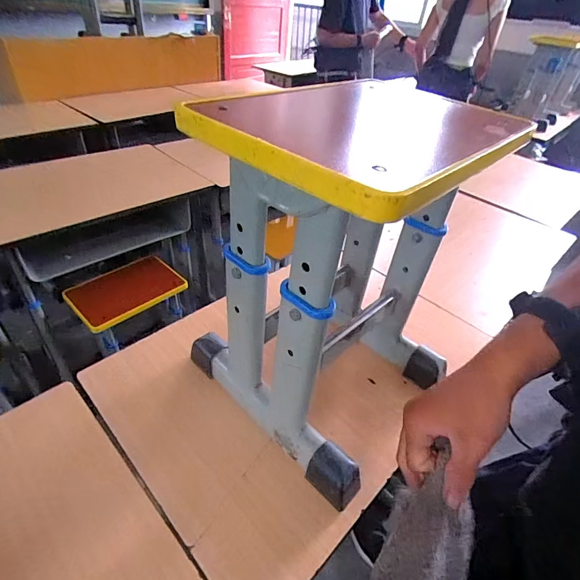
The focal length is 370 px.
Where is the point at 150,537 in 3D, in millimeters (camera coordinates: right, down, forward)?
(-167, 295, 435)

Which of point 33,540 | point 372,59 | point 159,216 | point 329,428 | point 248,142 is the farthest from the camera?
point 372,59

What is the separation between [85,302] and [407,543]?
118.7cm

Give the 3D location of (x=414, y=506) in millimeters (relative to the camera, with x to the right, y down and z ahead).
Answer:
(102, 177, 299)

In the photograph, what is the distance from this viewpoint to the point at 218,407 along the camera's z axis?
57.6 cm

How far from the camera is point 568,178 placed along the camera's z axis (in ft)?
4.62

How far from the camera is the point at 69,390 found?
0.57m

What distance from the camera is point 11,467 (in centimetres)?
48.2

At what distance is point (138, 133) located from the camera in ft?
5.36

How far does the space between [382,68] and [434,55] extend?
1.344 ft

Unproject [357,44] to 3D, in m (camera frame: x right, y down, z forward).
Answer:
(0.404, -1.477, 2.200)

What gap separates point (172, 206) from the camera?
115.1 cm

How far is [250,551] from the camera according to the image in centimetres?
43.6

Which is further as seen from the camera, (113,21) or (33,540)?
(113,21)

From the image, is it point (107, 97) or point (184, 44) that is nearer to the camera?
point (107, 97)

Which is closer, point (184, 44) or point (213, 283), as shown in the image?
point (213, 283)

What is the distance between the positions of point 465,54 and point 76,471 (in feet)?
7.85

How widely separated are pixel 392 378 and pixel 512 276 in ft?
3.43

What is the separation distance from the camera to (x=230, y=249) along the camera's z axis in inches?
16.68

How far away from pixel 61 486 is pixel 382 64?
2.58 m

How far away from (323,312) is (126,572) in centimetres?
36.5

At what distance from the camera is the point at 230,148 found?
0.30 meters

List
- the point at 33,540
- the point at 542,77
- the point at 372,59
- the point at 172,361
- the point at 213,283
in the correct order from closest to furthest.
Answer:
the point at 33,540 → the point at 172,361 → the point at 213,283 → the point at 542,77 → the point at 372,59
